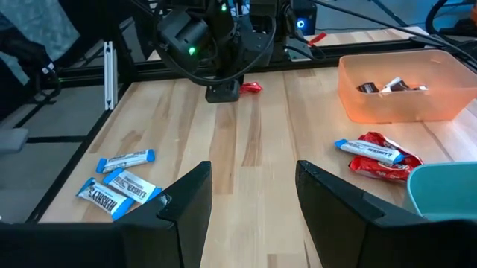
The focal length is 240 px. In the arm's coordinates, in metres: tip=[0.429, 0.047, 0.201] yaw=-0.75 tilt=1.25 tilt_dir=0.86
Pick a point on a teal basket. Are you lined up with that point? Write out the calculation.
Teal basket: pixel (441, 197)
Going straight down, the gripper lands: below the picture
Error right in the picture ≈ 0.196 m
Error up in the picture ≈ 0.089 m
Picture right, in the arm's axes = (cos(yaw), sin(yaw)) = (cos(-0.75), sin(-0.75)) = (0.732, -0.682)
Picture up, in the arm's axes = (-sin(yaw), cos(yaw)) = (0.682, 0.732)
Move = error right × picture right + error up × picture up = 0.196 × (0.732, -0.682) + 0.089 × (0.682, 0.732) = (0.204, -0.069) m
New position = tip + move = (0.429, 0.047) + (0.204, -0.069) = (0.633, -0.022) m
Distance to move = √(0.204² + (-0.069)²) = 0.215 m
Lined up (within 0.02 m)? 0.215 ≥ 0.02, so no
